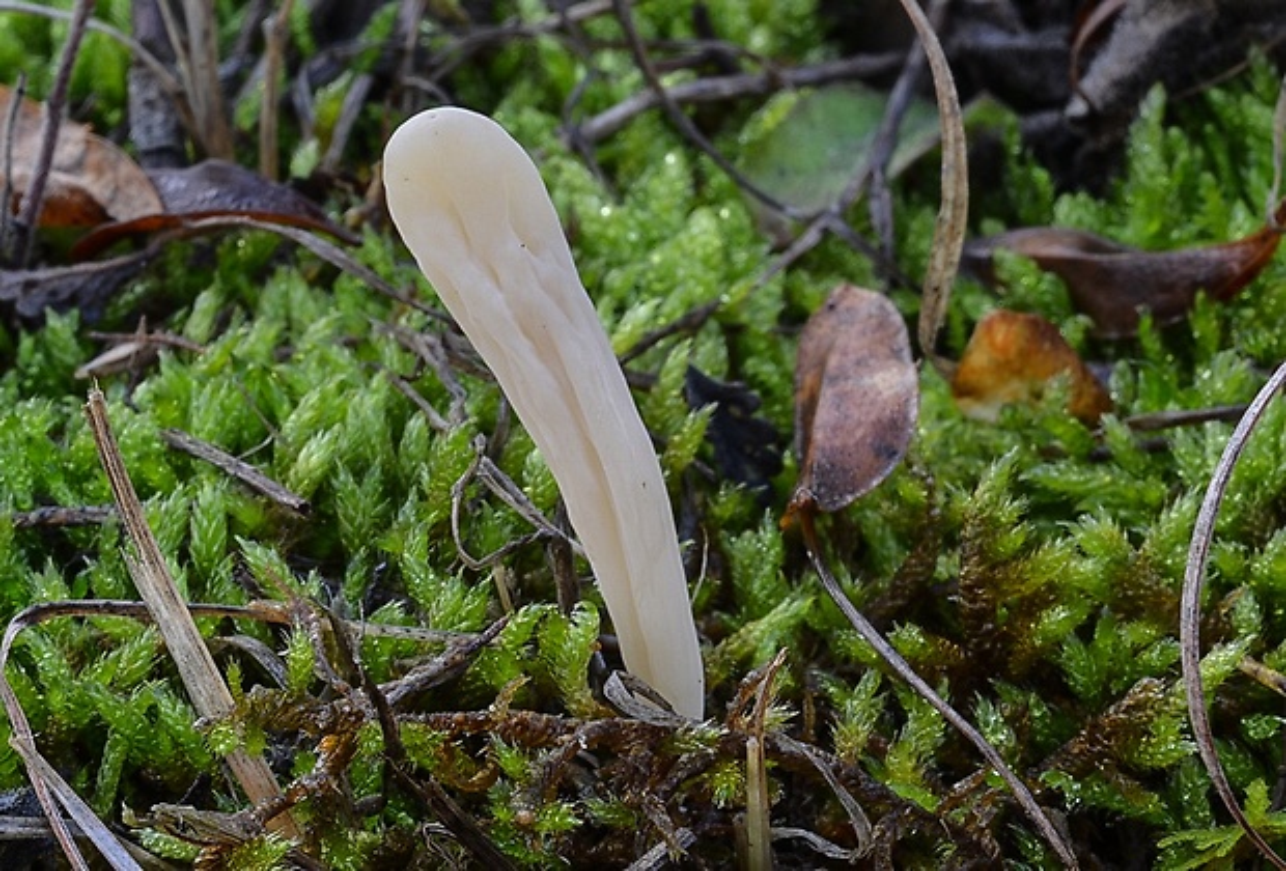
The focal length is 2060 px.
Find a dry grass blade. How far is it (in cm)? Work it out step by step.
Pixel: (177, 614)
Opposite edges: (90, 395), (285, 834)
Apparent size = √((285 − 90)² + (834 − 395)²) = 480 px
Physical size ≈ 2.9 cm
Distance from the camera = focal length × physical size / apparent size = 2060 × 2.9 / 480 = 12.4 cm
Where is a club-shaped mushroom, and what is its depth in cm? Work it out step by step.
Pixel: (550, 370)
Opposite edges: (430, 113), (700, 714)
Apparent size = √((700 − 430)² + (714 − 113)²) = 659 px
Physical size ≈ 3.7 cm
Distance from the camera = focal length × physical size / apparent size = 2060 × 3.7 / 659 = 11.6 cm
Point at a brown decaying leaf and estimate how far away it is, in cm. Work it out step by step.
Pixel: (1133, 270)
Opposite edges: (971, 266), (1253, 274)
Apparent size = √((1253 − 971)² + (274 − 266)²) = 282 px
Physical size ≈ 2.3 cm
Distance from the camera = focal length × physical size / apparent size = 2060 × 2.3 / 282 = 16.8 cm
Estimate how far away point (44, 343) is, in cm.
16.3
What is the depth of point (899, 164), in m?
0.191
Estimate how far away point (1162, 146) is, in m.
0.184
